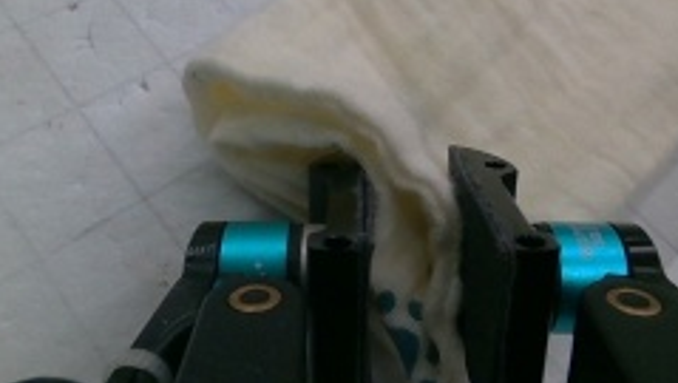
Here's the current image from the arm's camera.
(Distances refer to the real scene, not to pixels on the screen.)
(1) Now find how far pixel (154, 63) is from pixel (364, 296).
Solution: I get 3.1 in.
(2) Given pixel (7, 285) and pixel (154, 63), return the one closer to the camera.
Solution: Pixel (7, 285) is in front.
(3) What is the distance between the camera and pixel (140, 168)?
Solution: 4.6 in or so.
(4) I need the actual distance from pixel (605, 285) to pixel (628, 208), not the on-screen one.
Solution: My estimate is 2.3 in.
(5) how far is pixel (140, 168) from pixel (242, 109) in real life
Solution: The distance is about 1.4 in.
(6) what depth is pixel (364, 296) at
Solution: It's 2.9 in away.
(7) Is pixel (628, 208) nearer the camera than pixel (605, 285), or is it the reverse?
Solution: The closer one is pixel (605, 285).
